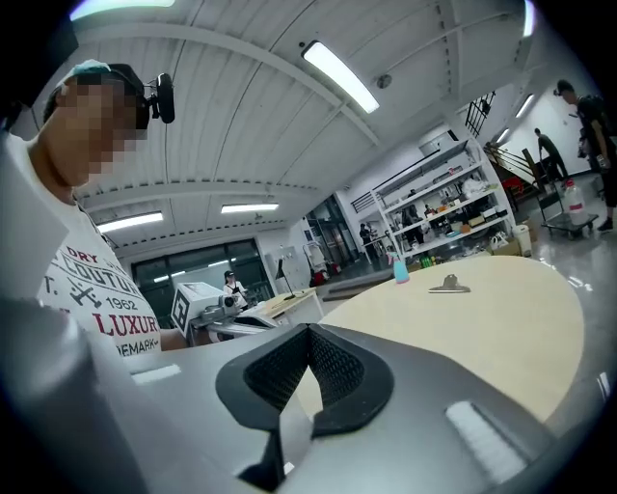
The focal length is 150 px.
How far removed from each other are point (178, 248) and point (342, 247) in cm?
518.7

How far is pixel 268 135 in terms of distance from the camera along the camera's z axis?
165.2cm

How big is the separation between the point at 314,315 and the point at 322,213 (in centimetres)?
367.6

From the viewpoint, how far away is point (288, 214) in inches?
177.54

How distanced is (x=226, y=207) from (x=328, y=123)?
82.97 inches

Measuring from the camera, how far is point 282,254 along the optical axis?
4146 mm

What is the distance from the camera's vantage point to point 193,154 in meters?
1.378

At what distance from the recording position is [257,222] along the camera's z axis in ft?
13.727

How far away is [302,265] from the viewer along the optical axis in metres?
4.582

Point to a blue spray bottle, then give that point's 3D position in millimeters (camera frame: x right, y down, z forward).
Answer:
(399, 272), at (536, 151, 778)

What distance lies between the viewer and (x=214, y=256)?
3.573m

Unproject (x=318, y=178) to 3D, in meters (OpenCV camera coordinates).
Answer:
(0.217, -1.595, 3.166)

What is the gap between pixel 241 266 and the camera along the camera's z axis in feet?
12.877

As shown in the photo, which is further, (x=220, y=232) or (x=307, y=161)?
(x=220, y=232)

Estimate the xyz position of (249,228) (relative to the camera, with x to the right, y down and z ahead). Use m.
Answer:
(-1.749, -0.554, 4.050)

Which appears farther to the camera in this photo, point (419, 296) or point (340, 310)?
point (340, 310)

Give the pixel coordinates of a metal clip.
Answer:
(449, 285)

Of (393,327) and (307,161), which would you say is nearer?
(393,327)

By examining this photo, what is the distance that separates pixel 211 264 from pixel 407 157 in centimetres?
852.4
